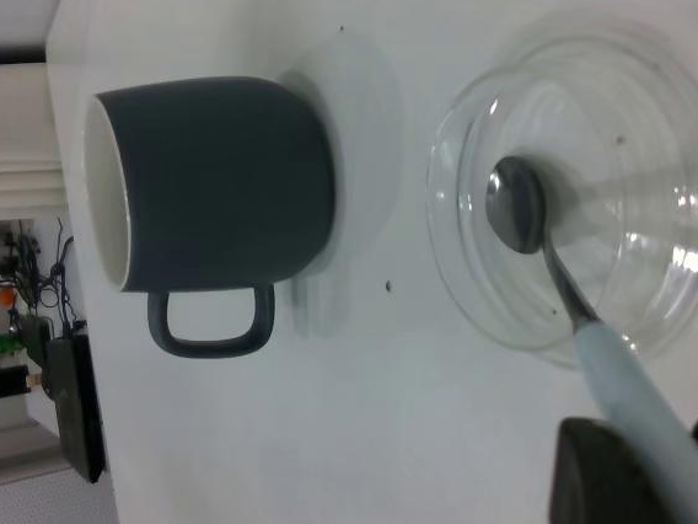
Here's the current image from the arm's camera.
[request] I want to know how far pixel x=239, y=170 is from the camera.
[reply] 29.1cm
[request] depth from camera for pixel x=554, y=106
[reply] 20.6cm
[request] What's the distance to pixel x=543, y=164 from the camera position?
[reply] 21.2cm
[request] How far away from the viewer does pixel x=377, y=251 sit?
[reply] 29.6cm
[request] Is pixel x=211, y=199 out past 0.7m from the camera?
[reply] no
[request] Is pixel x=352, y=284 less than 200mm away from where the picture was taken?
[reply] no
